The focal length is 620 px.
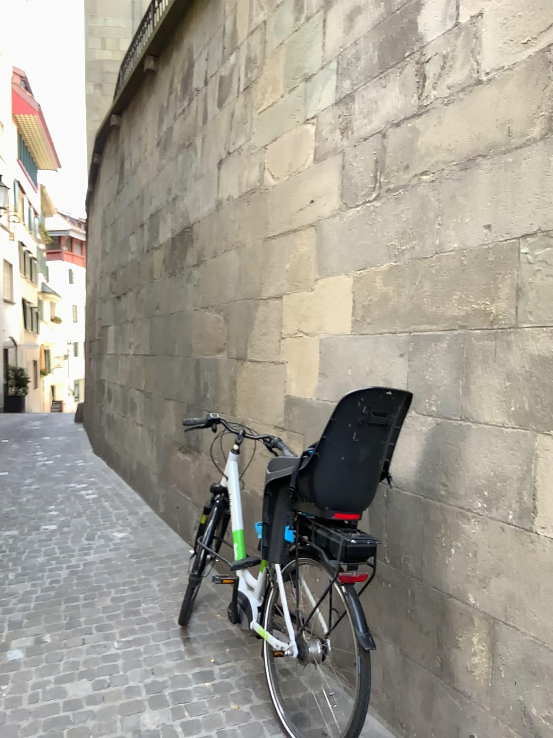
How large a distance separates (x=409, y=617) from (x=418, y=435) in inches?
26.1

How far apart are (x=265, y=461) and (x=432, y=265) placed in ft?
5.20

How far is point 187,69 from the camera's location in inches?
189

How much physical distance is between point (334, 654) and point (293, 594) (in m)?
0.55

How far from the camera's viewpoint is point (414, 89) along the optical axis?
7.54 feet

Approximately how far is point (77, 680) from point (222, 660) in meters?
0.64

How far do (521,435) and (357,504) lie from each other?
0.62m

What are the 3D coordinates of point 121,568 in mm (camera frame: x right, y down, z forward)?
(-1017, 1304, 4012)

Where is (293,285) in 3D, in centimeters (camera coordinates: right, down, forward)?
(8, -41, 309)

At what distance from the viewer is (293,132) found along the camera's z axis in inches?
123

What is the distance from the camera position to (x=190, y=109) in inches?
186

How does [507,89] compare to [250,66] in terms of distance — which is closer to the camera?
[507,89]

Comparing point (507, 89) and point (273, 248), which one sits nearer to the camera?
point (507, 89)

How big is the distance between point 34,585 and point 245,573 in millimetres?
1723

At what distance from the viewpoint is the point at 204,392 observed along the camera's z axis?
14.1ft

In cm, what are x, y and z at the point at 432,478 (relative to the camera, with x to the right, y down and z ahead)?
(54, 39, 216)

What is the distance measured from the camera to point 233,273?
3.82m

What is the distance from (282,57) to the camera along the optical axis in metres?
3.27

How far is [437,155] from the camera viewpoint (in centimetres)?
218

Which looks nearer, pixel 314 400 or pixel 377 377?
pixel 377 377

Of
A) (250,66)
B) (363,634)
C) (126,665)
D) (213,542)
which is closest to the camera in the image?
(363,634)

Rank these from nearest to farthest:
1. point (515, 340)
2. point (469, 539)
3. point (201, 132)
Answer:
point (515, 340) → point (469, 539) → point (201, 132)

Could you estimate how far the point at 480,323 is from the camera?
6.49 ft
